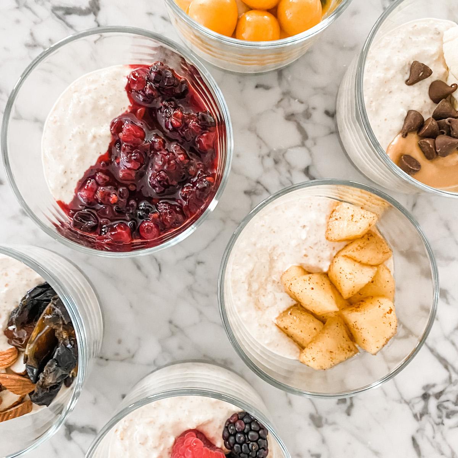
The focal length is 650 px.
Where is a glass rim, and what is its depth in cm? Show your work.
Pixel: (228, 254)
Edge pixels: (249, 366), (406, 210)
Apparent size = sqrt((406 - 249)^2 + (366 - 210)^2) = 221 px
Real size ≈ 8.9 cm
Distance = focal length * real size / apparent size = 650 * 8.9 / 221 = 26.2 cm
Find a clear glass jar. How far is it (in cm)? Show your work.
Pixel: (407, 300)
Edge pixels: (273, 384), (416, 221)
Apparent size = sqrt((416 - 273)^2 + (384 - 221)^2) = 217 px
Real size ≈ 9.0 cm
Distance = focal length * real size / apparent size = 650 * 9.0 / 217 = 27.0 cm
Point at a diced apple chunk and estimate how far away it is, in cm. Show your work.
Pixel: (371, 322)
Edge pixels: (370, 297), (373, 354)
Apparent size = sqrt((373 - 370)^2 + (354 - 297)^2) = 57 px
Real size ≈ 2.3 cm
Distance = focal length * real size / apparent size = 650 * 2.3 / 57 = 26.2 cm
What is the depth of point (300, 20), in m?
0.253
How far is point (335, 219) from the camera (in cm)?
26.5
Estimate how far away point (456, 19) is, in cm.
28.3
